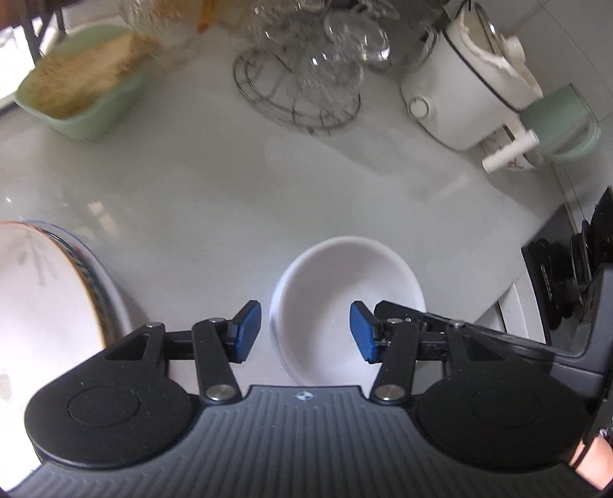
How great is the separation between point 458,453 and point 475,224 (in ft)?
1.33

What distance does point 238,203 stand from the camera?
0.25 metres

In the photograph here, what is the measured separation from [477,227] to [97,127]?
48.2 cm

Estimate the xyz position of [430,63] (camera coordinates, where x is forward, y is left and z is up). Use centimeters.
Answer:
(32.2, -17.8, 25.0)

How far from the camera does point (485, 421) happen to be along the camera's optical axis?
43mm

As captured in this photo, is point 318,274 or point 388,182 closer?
point 318,274

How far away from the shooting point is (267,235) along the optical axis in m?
0.25

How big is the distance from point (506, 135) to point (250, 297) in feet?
1.50

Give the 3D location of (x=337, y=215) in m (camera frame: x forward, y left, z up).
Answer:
(0.286, -0.032, 0.025)

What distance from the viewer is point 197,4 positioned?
0.22 metres

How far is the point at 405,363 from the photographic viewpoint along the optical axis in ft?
0.24

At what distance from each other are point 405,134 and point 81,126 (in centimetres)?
39.0

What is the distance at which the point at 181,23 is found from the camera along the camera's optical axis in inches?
9.11

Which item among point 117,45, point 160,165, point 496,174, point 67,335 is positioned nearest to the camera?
point 67,335

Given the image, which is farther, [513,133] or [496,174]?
[496,174]

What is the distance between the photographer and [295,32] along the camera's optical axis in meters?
0.23

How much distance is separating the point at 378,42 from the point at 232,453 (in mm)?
270

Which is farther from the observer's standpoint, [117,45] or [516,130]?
[516,130]

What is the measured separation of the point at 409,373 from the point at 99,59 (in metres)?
0.29

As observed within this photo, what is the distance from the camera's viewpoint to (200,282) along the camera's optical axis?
8.65 inches

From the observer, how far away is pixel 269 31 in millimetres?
233

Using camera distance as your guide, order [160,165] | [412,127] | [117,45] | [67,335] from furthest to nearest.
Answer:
1. [412,127]
2. [160,165]
3. [117,45]
4. [67,335]

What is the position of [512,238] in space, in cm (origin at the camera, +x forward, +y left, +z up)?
(40.5, -36.1, 0.2)
